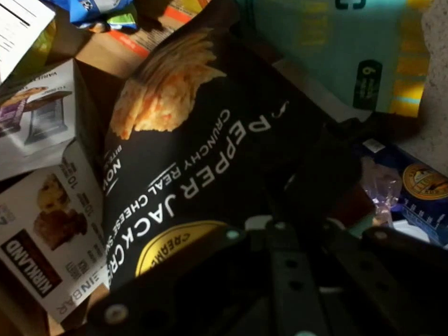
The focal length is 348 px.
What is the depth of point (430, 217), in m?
0.549
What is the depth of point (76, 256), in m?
0.257
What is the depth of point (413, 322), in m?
0.074
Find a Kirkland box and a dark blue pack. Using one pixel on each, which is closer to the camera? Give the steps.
Kirkland box: pixel (43, 237), depth ≈ 23.5 cm
Dark blue pack: pixel (437, 199), depth ≈ 54.6 cm
Depths: 23.5 < 54.6
Closer: Kirkland box
